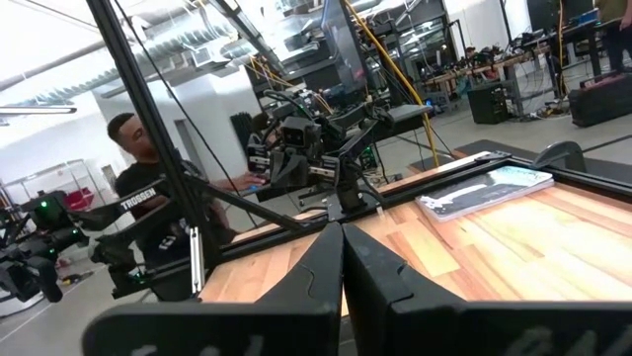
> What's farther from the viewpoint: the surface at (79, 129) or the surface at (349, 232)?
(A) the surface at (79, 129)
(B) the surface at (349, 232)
(A)
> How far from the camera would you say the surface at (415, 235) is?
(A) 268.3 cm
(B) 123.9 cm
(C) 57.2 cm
(C)
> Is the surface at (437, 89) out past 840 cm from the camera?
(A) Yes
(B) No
(B)
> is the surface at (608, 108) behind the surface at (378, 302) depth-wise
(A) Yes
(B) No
(A)
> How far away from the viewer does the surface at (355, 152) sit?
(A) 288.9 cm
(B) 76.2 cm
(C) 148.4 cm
(B)
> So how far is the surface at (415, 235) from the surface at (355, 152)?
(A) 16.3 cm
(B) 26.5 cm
(B)
